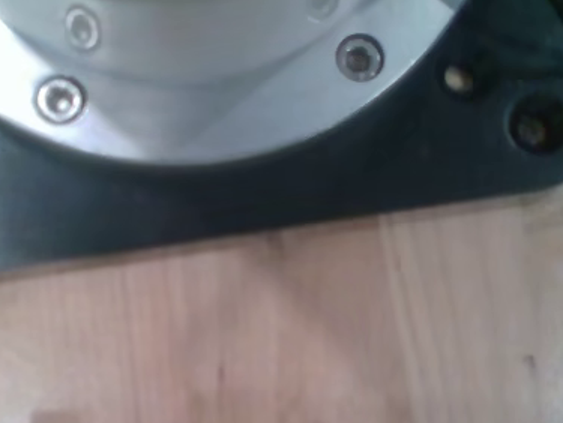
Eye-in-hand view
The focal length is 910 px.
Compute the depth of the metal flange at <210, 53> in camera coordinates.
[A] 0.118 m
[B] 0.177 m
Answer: A
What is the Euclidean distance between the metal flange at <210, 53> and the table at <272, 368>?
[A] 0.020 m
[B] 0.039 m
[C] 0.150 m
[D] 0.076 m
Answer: D
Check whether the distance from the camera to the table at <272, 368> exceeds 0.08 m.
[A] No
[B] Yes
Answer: B
